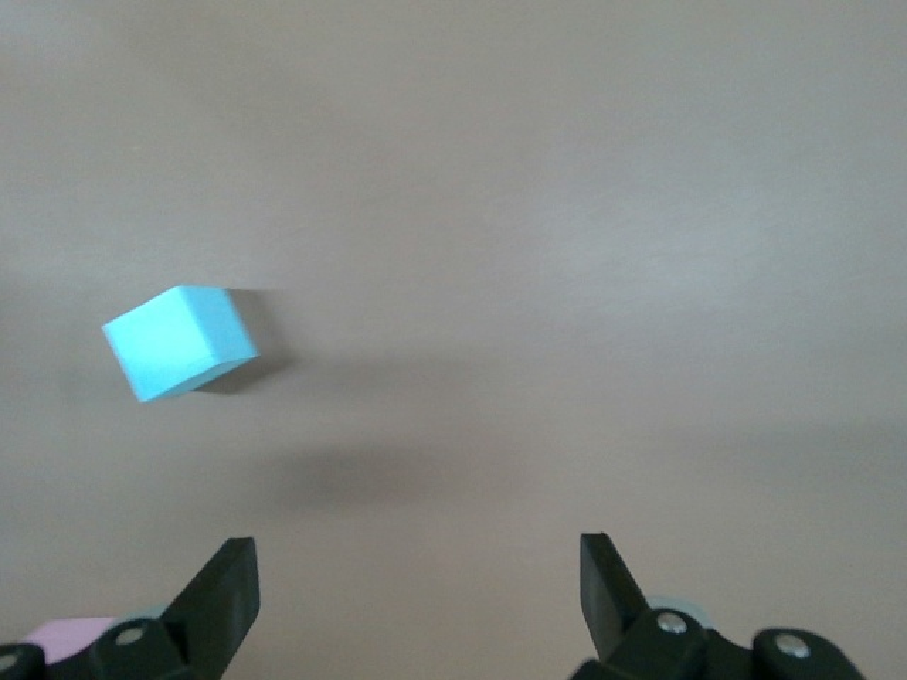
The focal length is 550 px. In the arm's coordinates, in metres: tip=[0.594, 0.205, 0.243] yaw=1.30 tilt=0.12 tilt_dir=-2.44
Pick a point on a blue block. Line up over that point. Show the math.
Blue block: at (184, 339)
Where the gripper would land: (472, 406)
Gap right in the picture ≈ -0.184 m
Gap up in the picture ≈ 0.055 m
Picture right, in the arm's axes = (cos(yaw), sin(yaw)) = (cos(1.30), sin(1.30)) = (0.267, 0.964)
Picture up, in the arm's axes = (-sin(yaw), cos(yaw)) = (-0.964, 0.267)
Move = gap right × picture right + gap up × picture up = -0.184 × (0.267, 0.964) + 0.055 × (-0.964, 0.267) = (-0.102, -0.163) m
Goal = tip + move = (0.594, 0.205) + (-0.102, -0.163) = (0.492, 0.042) m
Length of the move = √((-0.102)² + (-0.163)²) = 0.192 m
Lined up already (within 0.02 m)? 0.192 ≥ 0.02, so no
